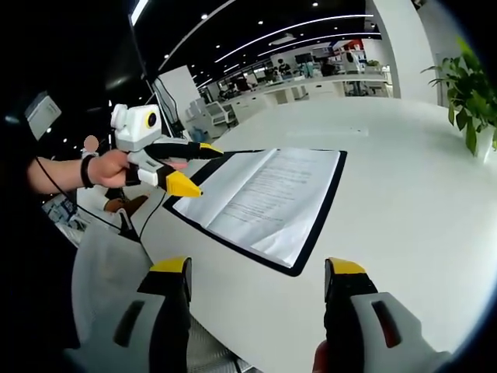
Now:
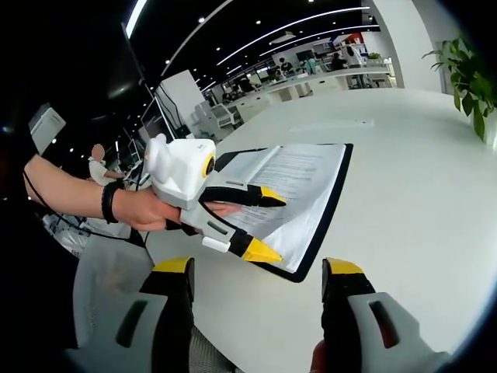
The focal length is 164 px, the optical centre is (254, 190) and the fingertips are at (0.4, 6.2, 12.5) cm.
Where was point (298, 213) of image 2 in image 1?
[294, 213]
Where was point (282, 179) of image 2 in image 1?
[279, 181]
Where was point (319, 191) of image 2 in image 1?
[314, 194]
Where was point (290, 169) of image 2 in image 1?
[286, 171]
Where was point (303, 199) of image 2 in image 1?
[299, 200]
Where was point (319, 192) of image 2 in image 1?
[314, 195]
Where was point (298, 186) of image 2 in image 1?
[294, 187]
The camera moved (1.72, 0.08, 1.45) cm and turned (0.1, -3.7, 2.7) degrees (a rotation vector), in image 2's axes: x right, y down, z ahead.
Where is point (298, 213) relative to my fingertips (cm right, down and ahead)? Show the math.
Match in image 1: (294, 213)
Lens distortion: small
With the camera's turn undone = (294, 213) rotated by (-0.1, 3.7, -2.7) degrees = (306, 212)
Disparity in x = 306 - 298 = 8 px, too small to triangulate
Estimated depth ≈ 23.5 cm
Right of the camera = (x - centre x) * depth / focal length = (298 - 254) * 23.5 / 164 = 6.3 cm
Down from the camera = (y - centre y) * depth / focal length = (213 - 190) * 23.5 / 164 = 3.3 cm
Offset = (right, down, depth) - fingertips = (6.3, 3.3, 23.5) - (0.4, 6.2, 12.5) = (5.9, -2.9, 11.0) cm
Between the fingers? no
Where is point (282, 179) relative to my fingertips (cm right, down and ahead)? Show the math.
Match in image 1: (279, 181)
Lens distortion: small
With the camera's turn undone = (279, 181) rotated by (-0.1, 3.7, -2.7) degrees = (289, 180)
Disparity in x = 289 - 282 = 7 px, too small to triangulate
Estimated depth ≈ 31.9 cm
Right of the camera = (x - centre x) * depth / focal length = (282 - 254) * 31.9 / 164 = 5.4 cm
Down from the camera = (y - centre y) * depth / focal length = (179 - 190) * 31.9 / 164 = -2.1 cm
Offset = (right, down, depth) - fingertips = (5.4, -2.1, 31.9) - (0.4, 6.2, 12.5) = (5.0, -8.3, 19.4) cm
Between the fingers? no
